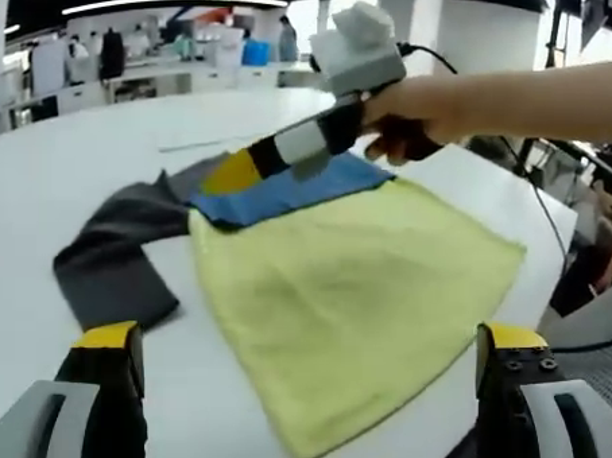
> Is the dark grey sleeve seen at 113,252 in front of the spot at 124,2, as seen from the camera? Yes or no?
Yes
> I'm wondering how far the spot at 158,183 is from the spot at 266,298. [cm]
24 centimeters
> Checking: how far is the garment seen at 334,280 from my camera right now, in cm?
25 centimeters
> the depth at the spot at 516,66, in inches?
120 inches
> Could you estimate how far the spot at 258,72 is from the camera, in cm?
222 centimeters
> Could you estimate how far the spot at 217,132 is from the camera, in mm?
565 millimeters
